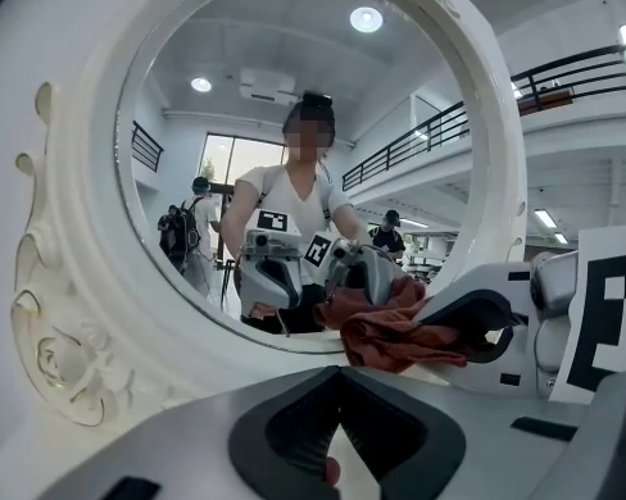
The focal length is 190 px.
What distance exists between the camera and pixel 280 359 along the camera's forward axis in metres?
0.148

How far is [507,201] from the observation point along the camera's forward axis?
0.197 meters

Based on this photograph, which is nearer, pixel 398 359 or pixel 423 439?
pixel 423 439

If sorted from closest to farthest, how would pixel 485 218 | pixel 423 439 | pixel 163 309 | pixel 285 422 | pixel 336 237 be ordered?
1. pixel 423 439
2. pixel 285 422
3. pixel 163 309
4. pixel 485 218
5. pixel 336 237

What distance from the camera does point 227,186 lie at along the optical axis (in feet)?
19.943

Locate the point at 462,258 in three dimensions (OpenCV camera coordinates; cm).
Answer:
(20.4, 0.7, 22.0)

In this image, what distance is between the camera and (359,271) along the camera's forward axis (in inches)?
11.09

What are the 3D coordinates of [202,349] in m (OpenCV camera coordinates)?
(-0.079, 0.066, 0.116)

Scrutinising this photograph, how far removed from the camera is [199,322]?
0.130 m

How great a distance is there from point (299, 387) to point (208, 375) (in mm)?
86

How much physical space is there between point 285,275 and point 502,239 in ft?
1.033

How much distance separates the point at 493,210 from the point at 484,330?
0.620ft

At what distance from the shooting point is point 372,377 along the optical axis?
0.268 feet

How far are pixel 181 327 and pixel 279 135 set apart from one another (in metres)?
7.325

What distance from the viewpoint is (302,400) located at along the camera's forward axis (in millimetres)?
64

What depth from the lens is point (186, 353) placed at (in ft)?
0.366

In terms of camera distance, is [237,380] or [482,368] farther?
[237,380]

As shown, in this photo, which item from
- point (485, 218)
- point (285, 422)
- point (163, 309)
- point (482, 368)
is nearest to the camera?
point (285, 422)

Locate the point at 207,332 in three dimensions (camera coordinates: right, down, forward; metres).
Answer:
(-0.079, 0.059, 0.128)

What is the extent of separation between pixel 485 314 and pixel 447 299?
1.27 inches

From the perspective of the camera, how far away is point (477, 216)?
221 mm

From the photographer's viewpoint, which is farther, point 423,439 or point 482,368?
point 482,368

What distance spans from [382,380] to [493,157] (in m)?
0.341
